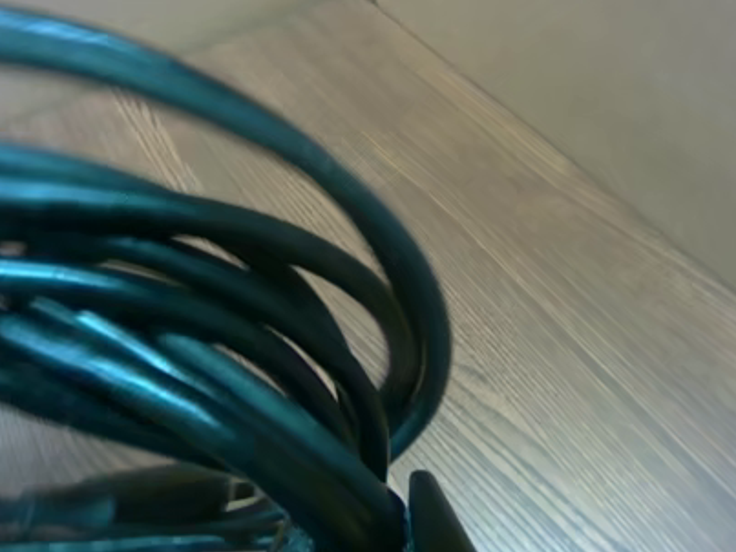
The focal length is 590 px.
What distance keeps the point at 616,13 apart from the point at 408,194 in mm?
275

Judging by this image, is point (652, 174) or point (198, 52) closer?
point (652, 174)

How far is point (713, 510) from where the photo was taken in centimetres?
44.7

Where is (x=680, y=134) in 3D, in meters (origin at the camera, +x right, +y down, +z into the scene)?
(0.291, -0.132, 0.537)

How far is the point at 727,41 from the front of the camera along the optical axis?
0.458m

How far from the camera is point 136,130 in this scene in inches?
31.02

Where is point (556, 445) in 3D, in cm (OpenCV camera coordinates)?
(15.9, 14.3, 49.1)

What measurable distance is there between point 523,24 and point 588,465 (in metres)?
0.473

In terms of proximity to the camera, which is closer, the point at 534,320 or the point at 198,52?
the point at 534,320

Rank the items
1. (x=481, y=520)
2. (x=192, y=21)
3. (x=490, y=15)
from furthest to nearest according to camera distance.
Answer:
(x=192, y=21), (x=490, y=15), (x=481, y=520)

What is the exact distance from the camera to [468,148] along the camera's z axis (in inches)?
28.10

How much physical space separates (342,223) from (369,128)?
0.534ft

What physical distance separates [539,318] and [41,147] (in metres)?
0.664

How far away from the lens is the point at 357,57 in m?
0.846

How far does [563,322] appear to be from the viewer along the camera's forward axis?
0.561 meters

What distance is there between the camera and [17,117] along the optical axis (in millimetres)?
828

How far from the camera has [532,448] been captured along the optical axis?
1.609 ft

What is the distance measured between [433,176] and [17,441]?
49.5 centimetres

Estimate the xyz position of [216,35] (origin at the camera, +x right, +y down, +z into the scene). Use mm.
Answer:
(-228, -363, 907)

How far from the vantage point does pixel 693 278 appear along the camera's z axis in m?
0.576

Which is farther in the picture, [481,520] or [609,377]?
[609,377]

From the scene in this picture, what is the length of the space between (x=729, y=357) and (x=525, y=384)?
19.0 centimetres

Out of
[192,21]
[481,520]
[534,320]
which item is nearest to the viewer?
[481,520]
